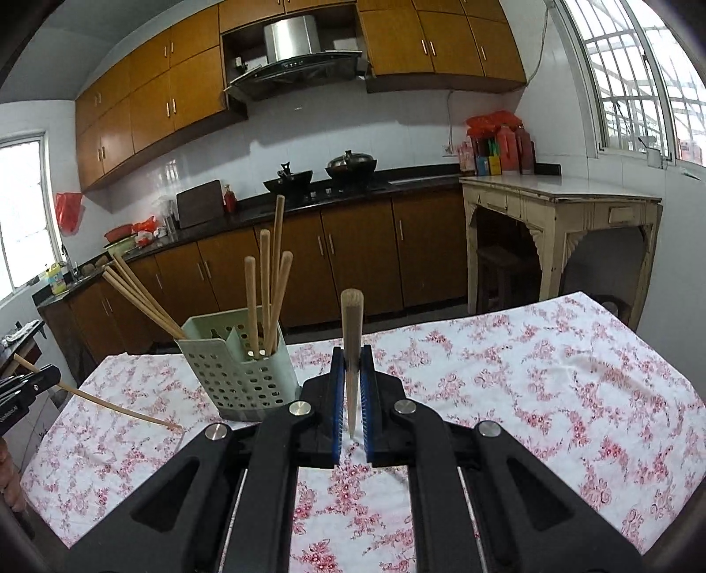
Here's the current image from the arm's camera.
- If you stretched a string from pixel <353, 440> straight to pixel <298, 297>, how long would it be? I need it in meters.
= 1.4
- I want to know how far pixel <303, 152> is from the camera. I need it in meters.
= 1.8
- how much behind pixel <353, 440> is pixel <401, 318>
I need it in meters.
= 1.4
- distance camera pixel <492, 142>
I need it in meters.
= 1.6
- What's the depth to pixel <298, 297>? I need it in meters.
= 1.6
